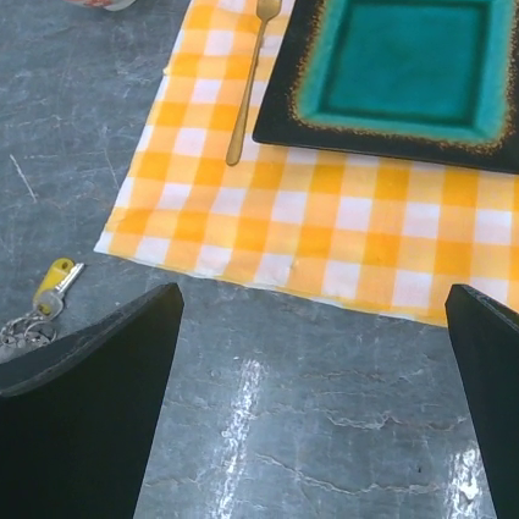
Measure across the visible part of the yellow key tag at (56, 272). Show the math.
Actual span ≈ 4.2 cm
Edge pixels: (34, 295), (70, 259)
Span in the image = sqrt((70 - 34)^2 + (295 - 259)^2) = 51 px
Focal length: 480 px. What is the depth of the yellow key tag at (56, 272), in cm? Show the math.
Distance from the camera = focal length * actual span / span in the image = 480 * 4.2 / 51 = 39.5 cm
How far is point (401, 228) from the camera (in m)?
0.35
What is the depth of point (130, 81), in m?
0.46
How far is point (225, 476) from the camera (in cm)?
31.7
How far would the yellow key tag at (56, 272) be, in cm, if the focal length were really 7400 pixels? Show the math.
Distance from the camera = focal length * actual span / span in the image = 7400 * 4.2 / 51 = 609.4 cm
